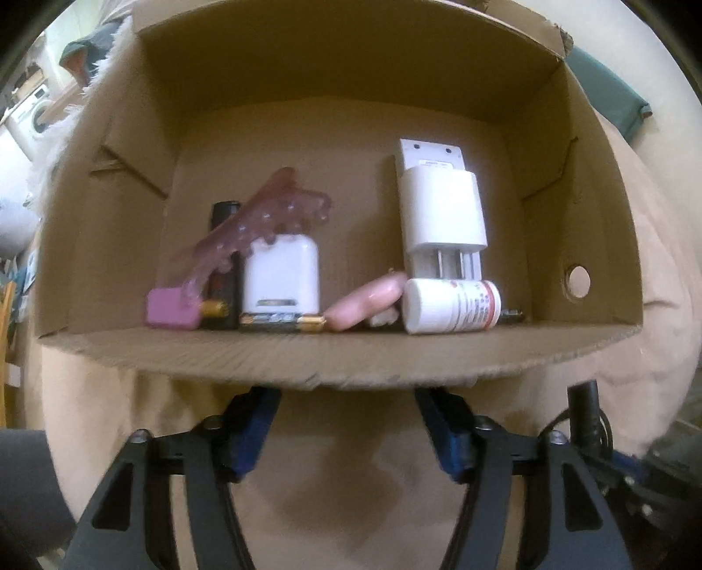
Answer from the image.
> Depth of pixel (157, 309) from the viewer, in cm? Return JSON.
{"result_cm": 13.5}
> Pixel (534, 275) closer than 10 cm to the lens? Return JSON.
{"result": false}
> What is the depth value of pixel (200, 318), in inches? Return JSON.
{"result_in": 5.4}
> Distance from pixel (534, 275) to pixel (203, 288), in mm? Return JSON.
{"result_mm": 222}
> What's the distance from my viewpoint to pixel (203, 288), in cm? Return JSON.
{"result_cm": 13.8}
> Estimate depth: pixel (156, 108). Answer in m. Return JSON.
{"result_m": 0.111}
